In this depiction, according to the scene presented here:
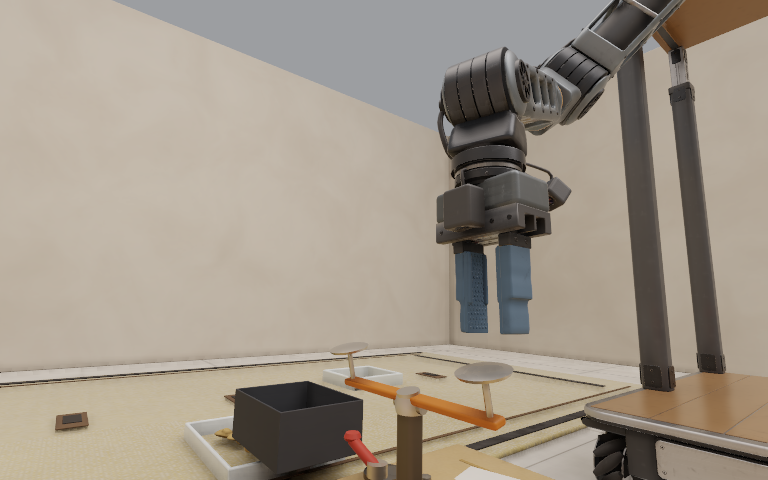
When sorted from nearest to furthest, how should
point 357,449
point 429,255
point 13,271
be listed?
point 357,449, point 13,271, point 429,255

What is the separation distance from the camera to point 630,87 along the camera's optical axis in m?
0.93

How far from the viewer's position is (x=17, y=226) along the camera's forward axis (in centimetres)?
169.0

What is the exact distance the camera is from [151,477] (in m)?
0.66

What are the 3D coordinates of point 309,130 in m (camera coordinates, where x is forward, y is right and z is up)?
(2.641, -0.496, 0.729)

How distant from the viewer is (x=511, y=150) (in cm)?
35.1

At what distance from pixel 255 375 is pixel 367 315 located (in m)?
1.23

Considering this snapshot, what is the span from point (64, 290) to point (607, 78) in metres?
2.16

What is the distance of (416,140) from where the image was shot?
3.26 metres

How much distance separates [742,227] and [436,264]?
188.0cm

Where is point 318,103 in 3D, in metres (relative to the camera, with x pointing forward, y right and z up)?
(2.710, -0.448, 0.933)

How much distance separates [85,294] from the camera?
5.927ft

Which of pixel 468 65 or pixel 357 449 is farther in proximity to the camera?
pixel 357 449

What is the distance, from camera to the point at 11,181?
169.5 centimetres

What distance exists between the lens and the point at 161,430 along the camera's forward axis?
0.89m

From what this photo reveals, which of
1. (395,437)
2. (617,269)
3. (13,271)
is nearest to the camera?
(395,437)

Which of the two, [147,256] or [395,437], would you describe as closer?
[395,437]

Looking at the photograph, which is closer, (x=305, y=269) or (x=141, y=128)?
(x=141, y=128)

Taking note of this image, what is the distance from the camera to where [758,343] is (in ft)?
5.92

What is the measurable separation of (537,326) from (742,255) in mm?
1142

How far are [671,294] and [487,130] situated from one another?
2262 millimetres

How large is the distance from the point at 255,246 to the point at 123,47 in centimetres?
120.6

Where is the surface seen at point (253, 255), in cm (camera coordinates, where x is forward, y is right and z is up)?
(230.9, -76.0, -9.0)
